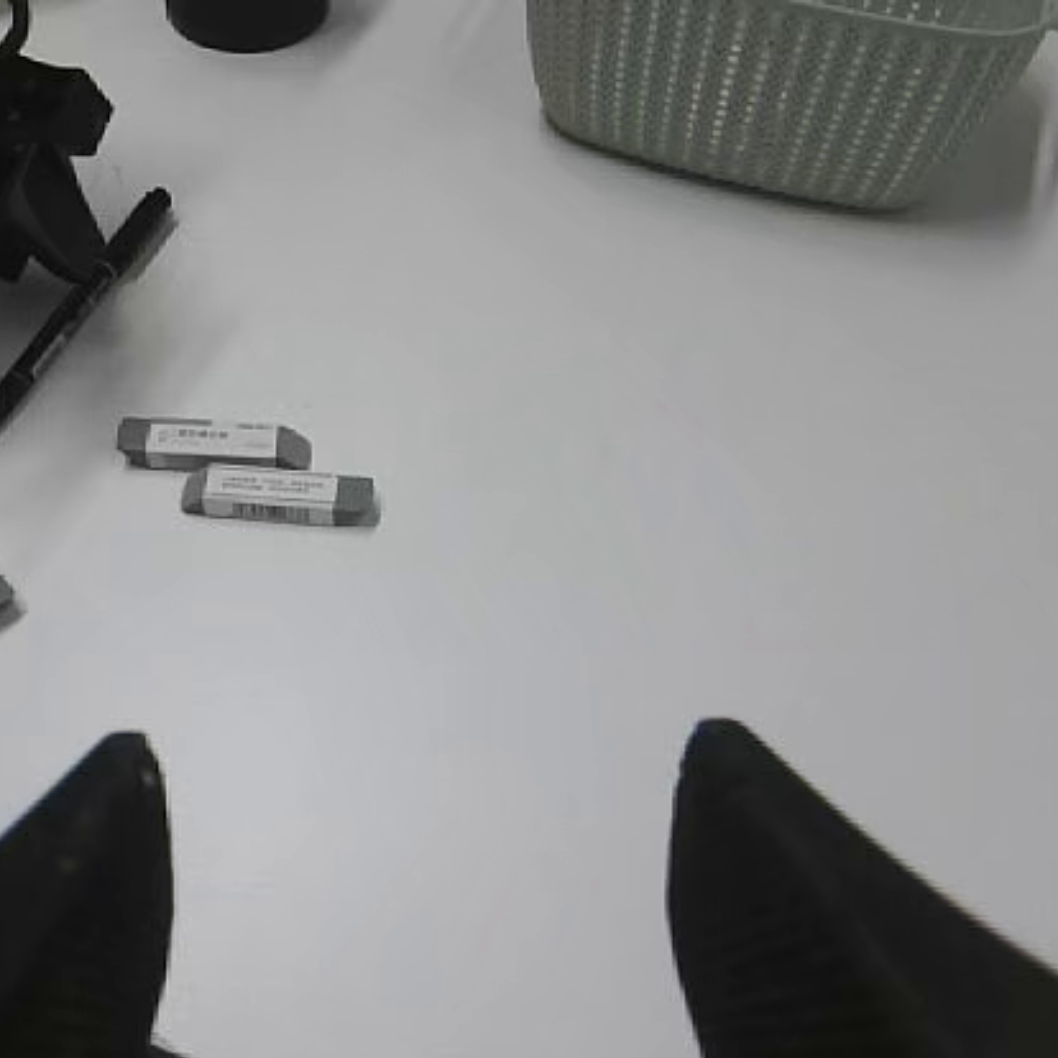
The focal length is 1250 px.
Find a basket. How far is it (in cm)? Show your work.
Position in the image: (821, 100)
Edge pixels: (545, 104), (992, 104)
Size in the image = 992 - 545 = 447 px
Real size ~ 17.2 cm
Distance = focal length * real size / size in the image = 1250 * 17.2 / 447 = 48.1 cm
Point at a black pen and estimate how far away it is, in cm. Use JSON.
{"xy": [149, 223], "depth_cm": 48.2}
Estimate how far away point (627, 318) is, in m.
0.47
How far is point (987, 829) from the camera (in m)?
0.36
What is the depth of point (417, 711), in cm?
37.2
